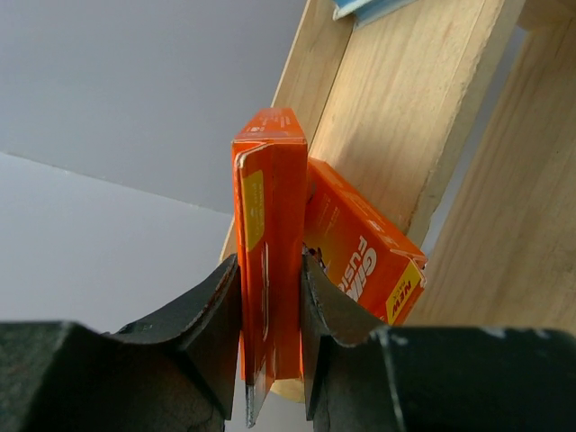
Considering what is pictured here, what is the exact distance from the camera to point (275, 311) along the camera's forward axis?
5.20 inches

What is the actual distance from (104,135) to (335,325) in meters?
0.538

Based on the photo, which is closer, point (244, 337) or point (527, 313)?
point (244, 337)

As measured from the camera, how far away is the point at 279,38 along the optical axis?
1.680 ft

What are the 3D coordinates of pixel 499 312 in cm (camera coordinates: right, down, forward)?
(21.9, 9.5, 35.8)

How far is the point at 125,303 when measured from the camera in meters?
0.558

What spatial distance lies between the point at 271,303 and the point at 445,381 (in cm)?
10.3

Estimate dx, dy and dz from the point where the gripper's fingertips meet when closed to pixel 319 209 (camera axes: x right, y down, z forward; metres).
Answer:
(0.029, -0.025, 0.102)

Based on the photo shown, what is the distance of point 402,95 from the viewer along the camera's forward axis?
244mm

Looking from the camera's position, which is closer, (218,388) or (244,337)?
(218,388)

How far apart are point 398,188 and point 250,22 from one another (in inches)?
15.47

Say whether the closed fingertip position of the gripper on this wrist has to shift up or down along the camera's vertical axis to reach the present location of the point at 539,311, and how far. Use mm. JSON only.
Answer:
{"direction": "down", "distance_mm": 68}

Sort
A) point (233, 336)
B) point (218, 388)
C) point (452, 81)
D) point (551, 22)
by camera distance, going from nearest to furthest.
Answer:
1. point (218, 388)
2. point (233, 336)
3. point (452, 81)
4. point (551, 22)

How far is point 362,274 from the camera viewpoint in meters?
0.185

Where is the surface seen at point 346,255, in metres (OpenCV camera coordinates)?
(0.035, 0.020, 0.203)

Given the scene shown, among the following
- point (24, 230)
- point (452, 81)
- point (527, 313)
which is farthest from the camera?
point (24, 230)

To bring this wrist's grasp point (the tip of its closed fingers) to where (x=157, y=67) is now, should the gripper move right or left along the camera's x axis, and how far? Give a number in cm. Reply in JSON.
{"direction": "left", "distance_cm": 17.1}

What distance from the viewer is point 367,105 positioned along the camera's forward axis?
0.936 ft

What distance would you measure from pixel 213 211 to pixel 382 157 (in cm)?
40.9

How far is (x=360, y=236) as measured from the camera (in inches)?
7.63

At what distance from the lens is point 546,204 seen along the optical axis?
13.62 inches

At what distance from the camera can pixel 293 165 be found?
0.370 feet

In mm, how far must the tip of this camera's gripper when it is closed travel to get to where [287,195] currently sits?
42

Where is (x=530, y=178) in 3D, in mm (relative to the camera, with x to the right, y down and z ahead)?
(258, -44, 370)

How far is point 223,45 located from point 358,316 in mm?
503

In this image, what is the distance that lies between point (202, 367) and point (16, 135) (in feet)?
1.877

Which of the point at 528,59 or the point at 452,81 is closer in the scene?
the point at 452,81
